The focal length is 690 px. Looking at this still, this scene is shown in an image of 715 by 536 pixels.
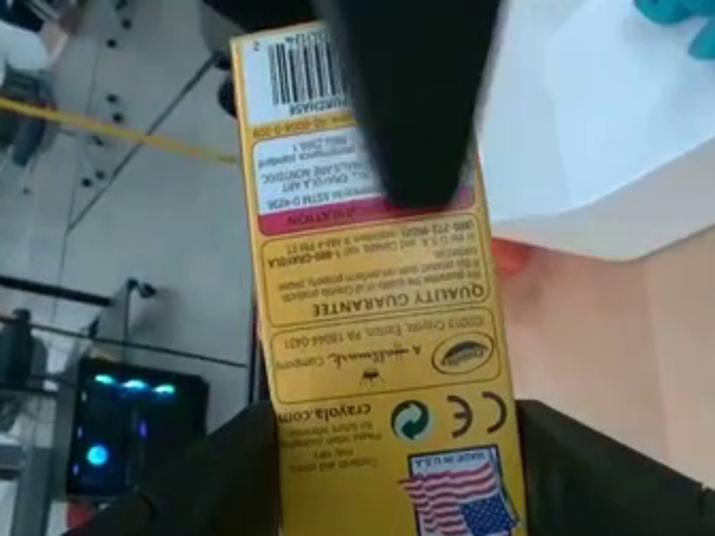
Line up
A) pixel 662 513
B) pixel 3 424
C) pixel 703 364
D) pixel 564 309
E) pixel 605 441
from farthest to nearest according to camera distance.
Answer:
pixel 3 424, pixel 564 309, pixel 703 364, pixel 605 441, pixel 662 513

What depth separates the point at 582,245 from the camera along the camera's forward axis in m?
0.243

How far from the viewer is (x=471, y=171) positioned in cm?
10.4

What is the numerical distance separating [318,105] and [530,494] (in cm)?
6.5

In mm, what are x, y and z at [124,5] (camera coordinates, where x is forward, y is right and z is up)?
(4886, -1652, 1855)

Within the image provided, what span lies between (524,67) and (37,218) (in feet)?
15.518

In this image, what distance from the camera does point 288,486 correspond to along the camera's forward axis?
0.319 feet

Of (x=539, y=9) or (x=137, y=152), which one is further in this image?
(x=137, y=152)

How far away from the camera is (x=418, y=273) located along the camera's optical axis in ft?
0.334

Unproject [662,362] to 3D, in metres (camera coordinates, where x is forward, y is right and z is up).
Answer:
(0.240, 0.105, -0.033)

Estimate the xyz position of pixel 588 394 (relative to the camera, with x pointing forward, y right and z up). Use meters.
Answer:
(0.261, 0.087, -0.048)

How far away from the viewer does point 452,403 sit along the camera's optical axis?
0.099 metres

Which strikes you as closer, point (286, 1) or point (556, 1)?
point (286, 1)

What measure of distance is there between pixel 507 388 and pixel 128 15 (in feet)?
17.174

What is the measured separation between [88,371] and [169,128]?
5.570ft

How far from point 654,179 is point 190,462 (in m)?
0.166

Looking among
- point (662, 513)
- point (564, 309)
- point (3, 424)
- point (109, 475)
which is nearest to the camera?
point (662, 513)

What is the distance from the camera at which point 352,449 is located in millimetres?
98

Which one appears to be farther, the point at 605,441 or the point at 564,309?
the point at 564,309

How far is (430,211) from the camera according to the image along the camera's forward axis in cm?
10.3

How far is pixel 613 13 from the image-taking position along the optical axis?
0.954ft

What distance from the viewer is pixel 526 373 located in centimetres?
28.7

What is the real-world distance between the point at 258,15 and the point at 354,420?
104 mm
